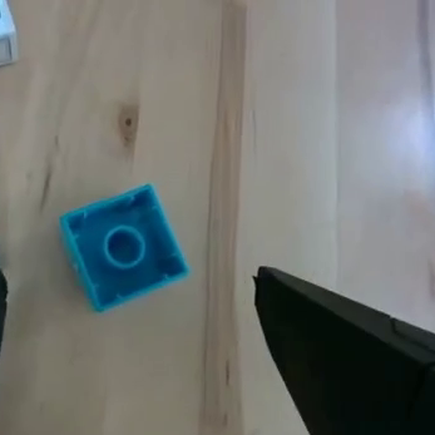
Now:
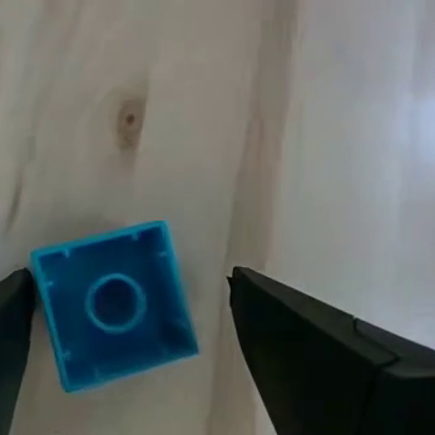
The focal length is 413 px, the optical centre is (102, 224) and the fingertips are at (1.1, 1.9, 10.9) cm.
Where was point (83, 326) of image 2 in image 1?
[103, 266]
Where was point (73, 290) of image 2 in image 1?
[93, 240]
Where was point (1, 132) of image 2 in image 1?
[34, 134]
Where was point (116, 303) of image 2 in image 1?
[125, 247]
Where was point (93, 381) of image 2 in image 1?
[116, 301]
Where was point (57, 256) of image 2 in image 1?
[78, 217]
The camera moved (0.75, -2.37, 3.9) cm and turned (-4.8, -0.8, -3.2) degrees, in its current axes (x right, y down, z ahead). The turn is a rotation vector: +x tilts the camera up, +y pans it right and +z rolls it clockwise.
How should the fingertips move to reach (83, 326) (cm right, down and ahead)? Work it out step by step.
Same point in image 1: (103, 266)
Lens distortion: small
With the camera's turn undone = (103, 266) rotated by (4.8, 0.8, 3.2) degrees = (107, 231)
Parallax in y = 231 - 326 = -95 px
Pixels from centre = 231 - 224 = 7 px
Depth = (focal length · move down - pixels from centre · move ahead) / parallax = (413 · (-2.37) - 7 · 3.9) / (-95) = (-978.81 - 27.3) / (-95) = -1006.11 / (-95) = 10.6 cm
Right of the camera = (x - centre x) · depth / focal length = (83 - 102) · 10.6 / 413 = -0.5 cm
Down from the camera = (y - centre y) · depth / focal length = (326 - 224) · 10.6 / 413 = 2.6 cm
From the fingertips = (right, down, depth) - fingertips = (-0.5, 2.6, 10.6) - (1.1, 1.9, 10.9) = (-1.6, 0.7, -0.3) cm
Between the fingers? yes
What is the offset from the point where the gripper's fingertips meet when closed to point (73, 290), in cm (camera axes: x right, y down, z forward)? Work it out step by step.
Same point in image 1: (93, 240)
Lens distortion: small
With the camera's turn undone = (93, 240) rotated by (4.8, 0.8, 3.2) degrees = (99, 205)
Parallax in y = 205 - 290 = -85 px
Pixels from centre = 205 - 224 = -19 px
Depth = (focal length · move down - pixels from centre · move ahead) / parallax = (413 · (-2.37) - (-19) · 3.9) / (-85) = (-978.81 - (-74.1)) / (-85) = -904.71 / (-85) = 10.6 cm
Right of the camera = (x - centre x) · depth / focal length = (73 - 102) · 10.6 / 413 = -0.7 cm
Down from the camera = (y - centre y) · depth / focal length = (290 - 224) · 10.6 / 413 = 1.7 cm
From the fingertips = (right, down, depth) - fingertips = (-0.7, 1.7, 10.6) - (1.1, 1.9, 10.9) = (-1.8, -0.2, -0.3) cm
Between the fingers? yes
